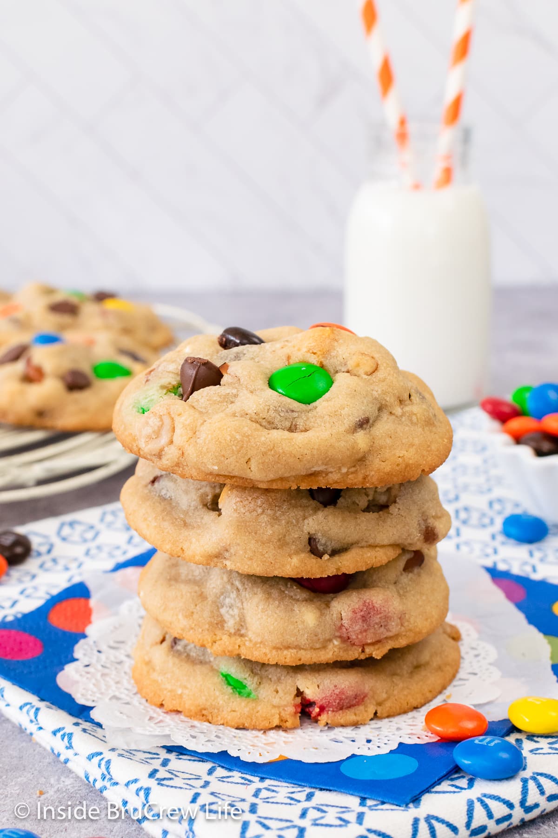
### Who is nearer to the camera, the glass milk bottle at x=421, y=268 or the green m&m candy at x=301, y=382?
the green m&m candy

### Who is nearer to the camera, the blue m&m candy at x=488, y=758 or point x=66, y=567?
the blue m&m candy at x=488, y=758

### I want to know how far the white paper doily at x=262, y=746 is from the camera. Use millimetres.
~313 mm

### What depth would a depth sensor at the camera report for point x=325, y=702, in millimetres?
~322 mm

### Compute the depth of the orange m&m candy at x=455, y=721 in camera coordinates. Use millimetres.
~314 mm

